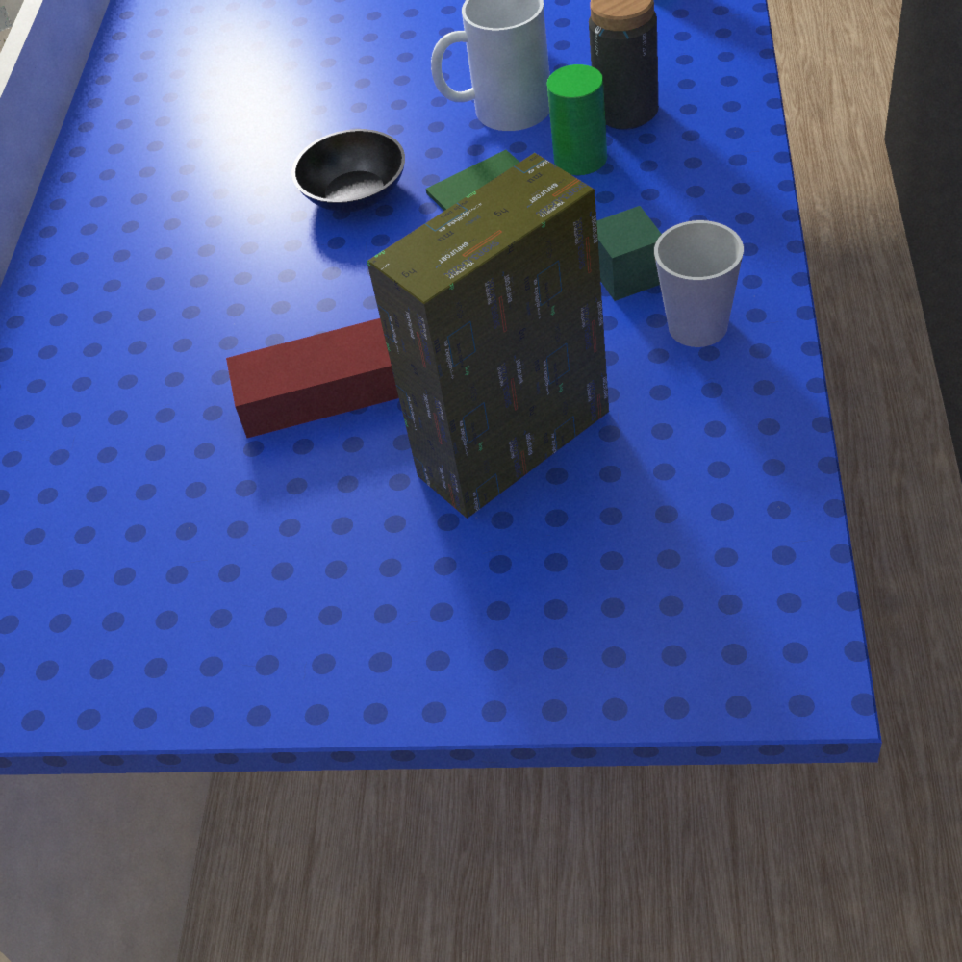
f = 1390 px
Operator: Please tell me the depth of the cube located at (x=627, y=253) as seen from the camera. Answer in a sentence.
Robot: The picture puts the cube located at (x=627, y=253) at a depth of 1.12 m.
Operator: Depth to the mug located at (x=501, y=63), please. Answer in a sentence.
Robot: Seen from the camera, the mug located at (x=501, y=63) lies at a depth of 1.26 m.
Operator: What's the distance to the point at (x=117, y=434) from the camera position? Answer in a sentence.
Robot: Relative to the camera, the point at (x=117, y=434) sits at a depth of 1.13 m.
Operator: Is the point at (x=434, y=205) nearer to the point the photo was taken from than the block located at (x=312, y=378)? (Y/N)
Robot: N.
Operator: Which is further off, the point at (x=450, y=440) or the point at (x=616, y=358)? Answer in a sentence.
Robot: Of the pair the point at (x=450, y=440) and the point at (x=616, y=358), the one farther out is the point at (x=616, y=358).
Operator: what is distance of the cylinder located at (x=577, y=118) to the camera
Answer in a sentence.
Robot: The cylinder located at (x=577, y=118) appears at a camera distance of 1.22 m.
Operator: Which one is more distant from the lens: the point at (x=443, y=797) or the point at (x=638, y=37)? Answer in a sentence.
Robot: Between the point at (x=443, y=797) and the point at (x=638, y=37), the greater distance from the camera belongs to the point at (x=443, y=797).
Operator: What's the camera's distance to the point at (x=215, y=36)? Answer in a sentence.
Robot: The range from the camera to the point at (x=215, y=36) is 1.49 m.
